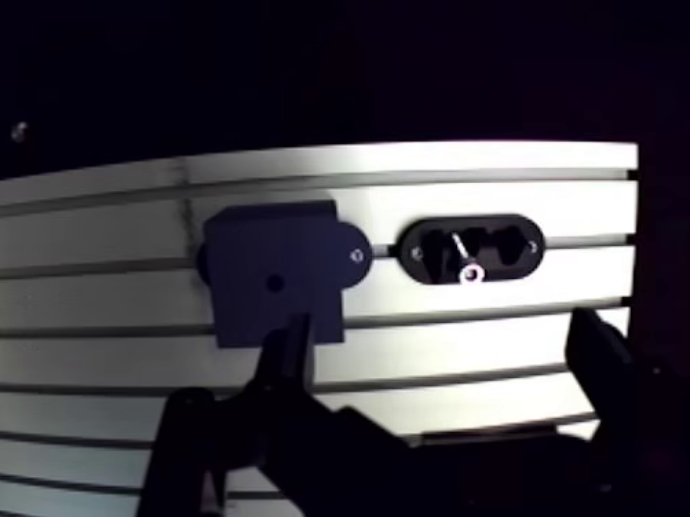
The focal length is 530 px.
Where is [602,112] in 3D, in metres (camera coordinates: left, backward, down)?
(-0.704, -1.287, -0.404)

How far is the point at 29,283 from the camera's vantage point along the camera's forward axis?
36.0 centimetres

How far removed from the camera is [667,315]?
140.9 centimetres

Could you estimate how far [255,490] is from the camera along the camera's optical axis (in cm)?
40.1

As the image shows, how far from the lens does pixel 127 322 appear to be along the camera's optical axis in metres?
0.37

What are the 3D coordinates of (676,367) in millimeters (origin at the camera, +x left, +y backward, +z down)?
(-1074, -1441, 353)

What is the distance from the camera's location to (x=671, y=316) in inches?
55.52

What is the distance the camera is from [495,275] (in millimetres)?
354

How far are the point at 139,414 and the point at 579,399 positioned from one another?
354 millimetres

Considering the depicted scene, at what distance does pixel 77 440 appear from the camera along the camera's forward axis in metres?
0.40

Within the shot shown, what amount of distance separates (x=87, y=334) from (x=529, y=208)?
34.5 centimetres

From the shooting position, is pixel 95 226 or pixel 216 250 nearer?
pixel 216 250

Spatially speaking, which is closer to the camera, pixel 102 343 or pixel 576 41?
pixel 102 343

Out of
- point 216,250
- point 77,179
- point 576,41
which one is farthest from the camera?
point 576,41

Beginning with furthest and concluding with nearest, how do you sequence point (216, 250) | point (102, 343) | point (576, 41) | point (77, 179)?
point (576, 41) > point (102, 343) > point (77, 179) > point (216, 250)

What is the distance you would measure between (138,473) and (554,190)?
0.40 m

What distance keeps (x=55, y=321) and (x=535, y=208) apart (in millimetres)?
370

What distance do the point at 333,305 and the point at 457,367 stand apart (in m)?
0.14

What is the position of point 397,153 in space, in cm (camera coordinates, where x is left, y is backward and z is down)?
(-3.5, -34.7, -7.0)

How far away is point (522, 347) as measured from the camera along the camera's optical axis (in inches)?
14.93

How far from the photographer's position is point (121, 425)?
0.39m

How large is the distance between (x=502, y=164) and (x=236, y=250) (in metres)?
0.19

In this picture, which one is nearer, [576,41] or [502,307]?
[502,307]
